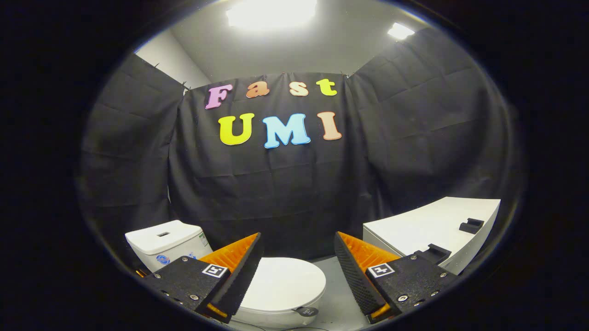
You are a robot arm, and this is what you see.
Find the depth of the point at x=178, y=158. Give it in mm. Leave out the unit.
983
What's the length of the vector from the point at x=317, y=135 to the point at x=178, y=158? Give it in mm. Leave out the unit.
1248
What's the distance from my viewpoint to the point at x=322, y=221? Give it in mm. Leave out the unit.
1177
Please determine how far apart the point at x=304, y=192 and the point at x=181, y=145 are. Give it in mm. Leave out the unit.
1187
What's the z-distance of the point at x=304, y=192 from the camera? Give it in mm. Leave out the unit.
1162
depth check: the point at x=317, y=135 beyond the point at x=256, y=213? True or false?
true
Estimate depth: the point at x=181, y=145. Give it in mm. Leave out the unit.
1003
